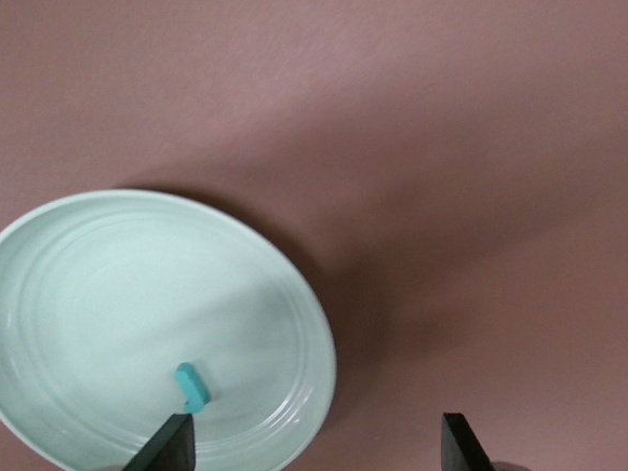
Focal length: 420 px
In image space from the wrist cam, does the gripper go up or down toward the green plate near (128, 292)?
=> Up.
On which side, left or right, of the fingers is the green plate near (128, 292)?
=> Left.
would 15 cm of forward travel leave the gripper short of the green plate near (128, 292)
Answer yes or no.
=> No.
